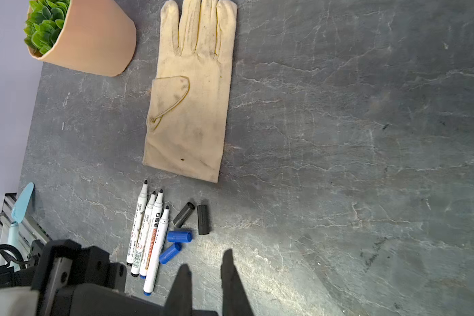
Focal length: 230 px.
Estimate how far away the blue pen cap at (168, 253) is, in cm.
33.2
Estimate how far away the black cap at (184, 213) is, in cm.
30.1
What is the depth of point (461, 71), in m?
0.187
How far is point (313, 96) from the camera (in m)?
0.244
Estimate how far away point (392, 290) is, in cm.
19.8
